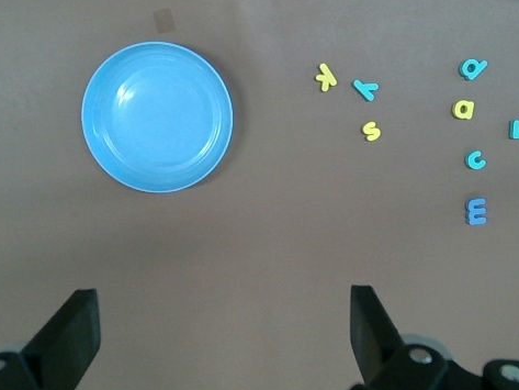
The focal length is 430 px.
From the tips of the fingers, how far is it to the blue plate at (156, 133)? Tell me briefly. About 0.433 m from the blue plate.
